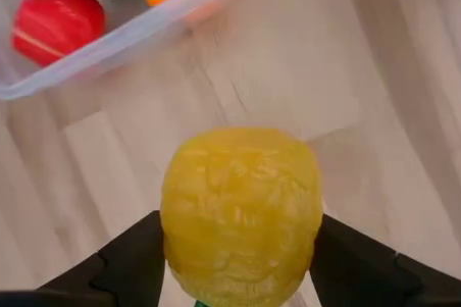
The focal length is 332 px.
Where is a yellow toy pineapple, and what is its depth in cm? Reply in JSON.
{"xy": [241, 221], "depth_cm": 8.2}
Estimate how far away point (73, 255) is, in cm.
29.7
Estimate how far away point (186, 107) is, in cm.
25.6
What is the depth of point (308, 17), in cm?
22.9
